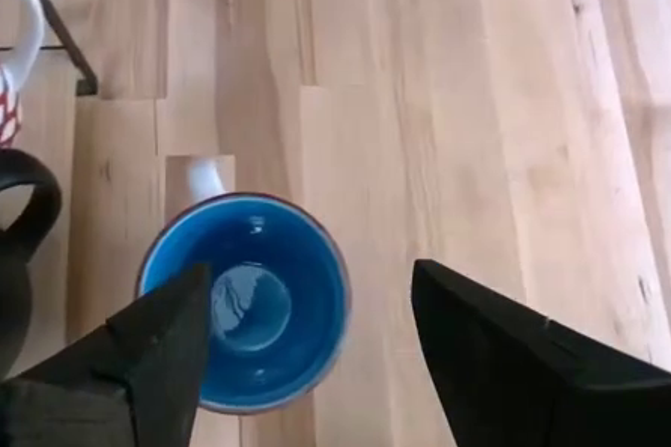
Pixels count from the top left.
Which way should I jog the tool to line it up with the blue mug at 247,301, left or right?
=> left
Check the wrist cam and decide if the hand goes up or down to aim at the blue mug at 247,301.
=> down
If the end effector travels 37 centimeters straight along where it's pointed, does it stop short of the blue mug at 247,301? Write 1 for yes and 0 for no.
=> 0
